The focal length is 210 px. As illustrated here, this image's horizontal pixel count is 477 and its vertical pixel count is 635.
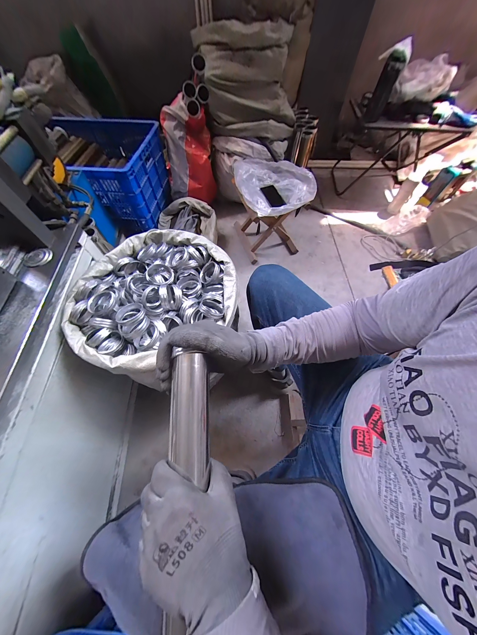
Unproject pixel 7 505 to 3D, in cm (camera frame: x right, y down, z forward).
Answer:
(-36.6, 29.9, 33.7)

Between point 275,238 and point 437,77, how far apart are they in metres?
1.028

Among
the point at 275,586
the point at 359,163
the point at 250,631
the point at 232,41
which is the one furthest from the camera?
the point at 359,163

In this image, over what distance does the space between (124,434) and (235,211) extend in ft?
4.337

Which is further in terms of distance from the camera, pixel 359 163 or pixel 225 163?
pixel 359 163

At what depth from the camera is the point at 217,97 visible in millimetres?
1058

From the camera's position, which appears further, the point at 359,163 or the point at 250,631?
the point at 359,163

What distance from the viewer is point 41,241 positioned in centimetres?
46.6

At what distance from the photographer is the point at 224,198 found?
54.22 inches

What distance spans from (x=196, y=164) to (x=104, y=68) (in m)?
1.084

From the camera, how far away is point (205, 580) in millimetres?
187

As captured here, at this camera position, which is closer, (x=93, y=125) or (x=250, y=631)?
(x=250, y=631)

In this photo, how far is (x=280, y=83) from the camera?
3.547 feet

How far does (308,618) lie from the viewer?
0.268m

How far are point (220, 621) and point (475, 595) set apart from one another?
0.203 m

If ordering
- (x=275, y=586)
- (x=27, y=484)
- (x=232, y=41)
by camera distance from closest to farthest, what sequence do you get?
(x=275, y=586), (x=27, y=484), (x=232, y=41)

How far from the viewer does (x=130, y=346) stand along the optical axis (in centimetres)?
45.6

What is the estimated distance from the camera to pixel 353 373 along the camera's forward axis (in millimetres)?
448

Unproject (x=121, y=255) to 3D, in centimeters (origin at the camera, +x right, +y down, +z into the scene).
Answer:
(-30.3, -16.2, 55.0)

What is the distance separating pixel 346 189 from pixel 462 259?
151.1cm

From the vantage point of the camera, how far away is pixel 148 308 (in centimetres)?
46.4

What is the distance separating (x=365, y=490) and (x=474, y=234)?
128.8cm

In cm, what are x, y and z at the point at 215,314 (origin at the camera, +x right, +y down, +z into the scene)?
(-5.0, -0.6, 45.5)
